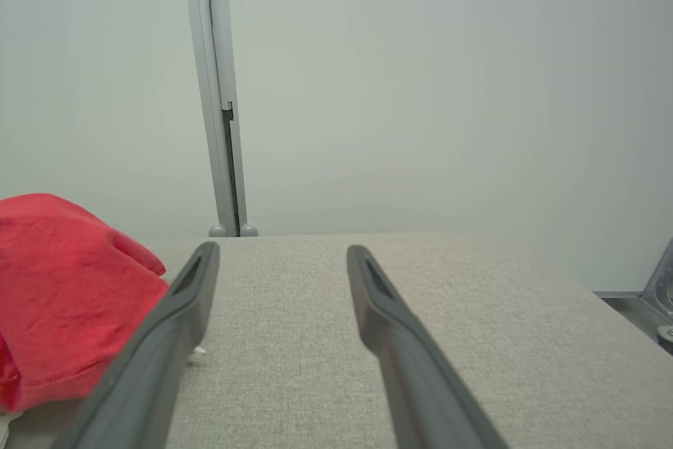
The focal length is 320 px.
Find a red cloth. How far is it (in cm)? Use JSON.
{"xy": [18, 346], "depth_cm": 16.2}
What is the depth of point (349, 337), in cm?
25.6
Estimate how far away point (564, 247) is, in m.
0.709
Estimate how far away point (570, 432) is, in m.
0.186
